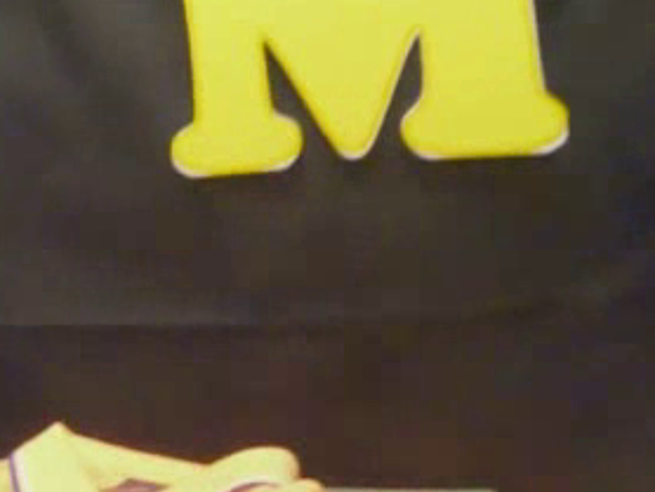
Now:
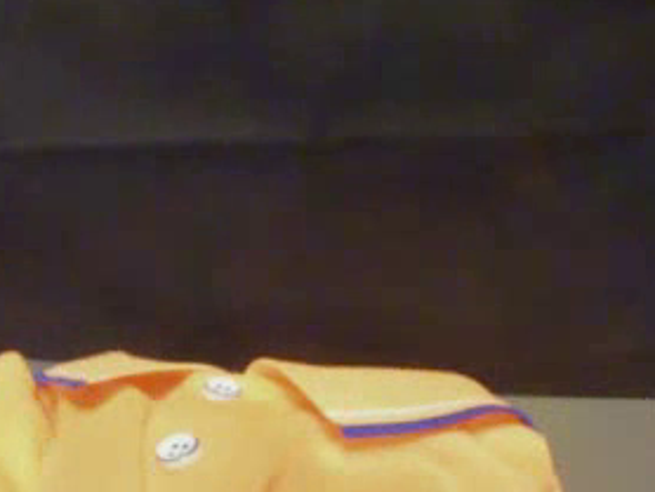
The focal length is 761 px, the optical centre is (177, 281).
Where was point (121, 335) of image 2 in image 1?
hidden
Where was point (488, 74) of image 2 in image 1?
[404, 259]
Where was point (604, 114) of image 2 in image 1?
[509, 287]
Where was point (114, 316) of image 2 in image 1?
hidden
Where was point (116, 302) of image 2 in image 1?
hidden
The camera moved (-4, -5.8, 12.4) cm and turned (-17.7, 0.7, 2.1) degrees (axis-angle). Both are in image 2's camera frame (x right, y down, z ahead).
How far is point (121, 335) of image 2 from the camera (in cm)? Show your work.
Match in image 1: hidden, so can't triangulate
Depth by eye ≈ 76.4 cm
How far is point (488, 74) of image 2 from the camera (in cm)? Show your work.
Match in image 1: (404, 259)
Lens distortion: too large to triangulate
Depth by eye ≈ 53.6 cm
